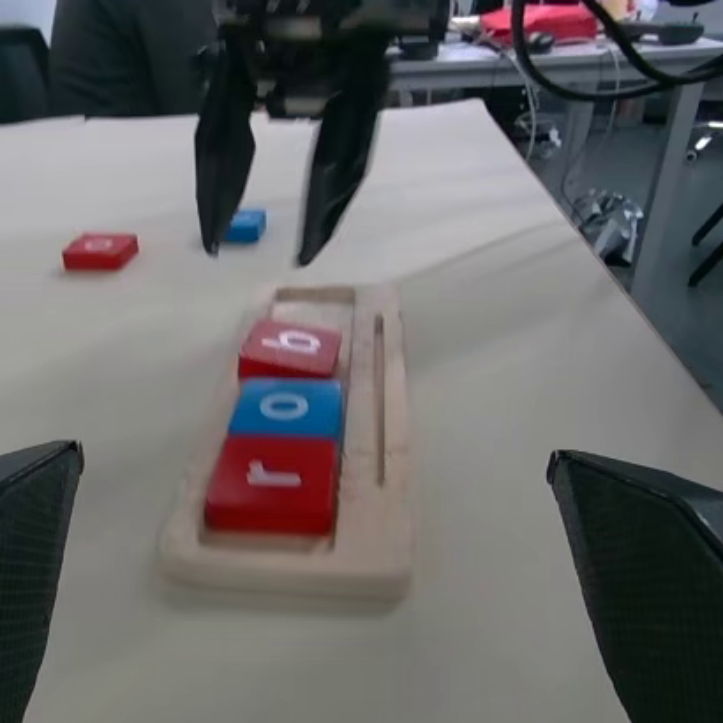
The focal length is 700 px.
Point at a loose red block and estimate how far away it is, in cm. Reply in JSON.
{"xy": [101, 249], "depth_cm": 32.7}
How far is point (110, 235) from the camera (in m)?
0.35
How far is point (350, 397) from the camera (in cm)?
21.0
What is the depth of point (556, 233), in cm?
35.8
